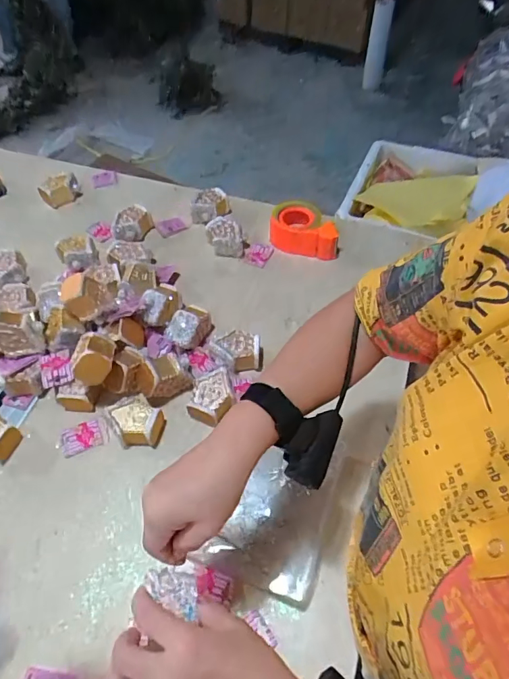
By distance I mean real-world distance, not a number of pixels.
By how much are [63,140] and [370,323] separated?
7.775 ft

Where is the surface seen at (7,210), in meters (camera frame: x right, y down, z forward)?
(-0.576, -0.299, 1.050)

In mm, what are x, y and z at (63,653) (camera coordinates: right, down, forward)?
(-226, 370, 533)

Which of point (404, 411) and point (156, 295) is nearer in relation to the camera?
point (404, 411)

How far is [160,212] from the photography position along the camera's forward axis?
3.326ft

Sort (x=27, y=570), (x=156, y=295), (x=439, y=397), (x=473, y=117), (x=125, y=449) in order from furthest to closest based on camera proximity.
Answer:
(x=473, y=117), (x=156, y=295), (x=125, y=449), (x=27, y=570), (x=439, y=397)

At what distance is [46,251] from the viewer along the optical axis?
1.014m

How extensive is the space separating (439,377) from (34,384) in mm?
628

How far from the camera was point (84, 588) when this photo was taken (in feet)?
1.884

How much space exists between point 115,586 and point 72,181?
832 mm

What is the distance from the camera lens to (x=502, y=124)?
212.1 cm

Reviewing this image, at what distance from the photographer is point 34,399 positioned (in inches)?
28.61

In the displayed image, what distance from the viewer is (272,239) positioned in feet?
2.984

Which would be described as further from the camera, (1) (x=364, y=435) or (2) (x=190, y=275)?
(2) (x=190, y=275)

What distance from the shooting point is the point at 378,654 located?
0.372m

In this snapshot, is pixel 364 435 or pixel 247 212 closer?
pixel 364 435

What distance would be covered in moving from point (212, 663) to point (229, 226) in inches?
29.34

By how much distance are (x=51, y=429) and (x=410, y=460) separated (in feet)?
1.868

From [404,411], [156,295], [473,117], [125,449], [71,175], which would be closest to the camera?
[404,411]

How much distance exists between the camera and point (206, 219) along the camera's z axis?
3.101 feet

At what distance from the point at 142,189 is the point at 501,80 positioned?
2.041 meters

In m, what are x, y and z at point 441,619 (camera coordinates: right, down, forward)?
(0.112, 0.168, 0.270)

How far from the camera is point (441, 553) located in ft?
0.915
